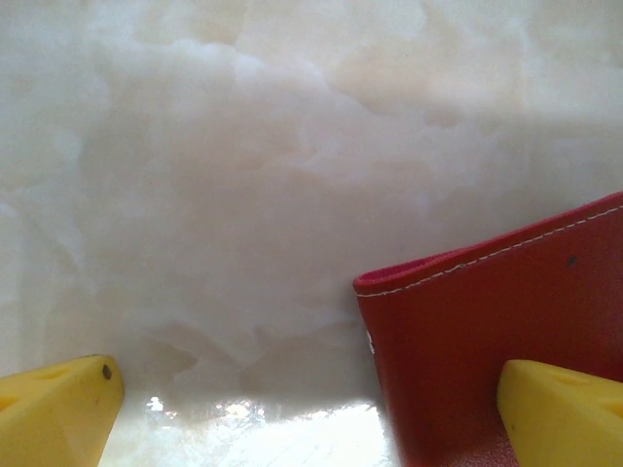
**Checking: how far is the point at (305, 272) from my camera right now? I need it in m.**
Maybe 0.097 m.

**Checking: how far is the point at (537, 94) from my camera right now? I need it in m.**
Maybe 0.100 m.

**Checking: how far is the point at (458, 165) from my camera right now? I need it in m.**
Maybe 0.099 m.

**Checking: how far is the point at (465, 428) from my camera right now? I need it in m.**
Maybe 0.094 m.

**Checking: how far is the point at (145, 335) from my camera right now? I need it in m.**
Maybe 0.094 m.

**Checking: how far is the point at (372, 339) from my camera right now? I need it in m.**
Maybe 0.092 m.

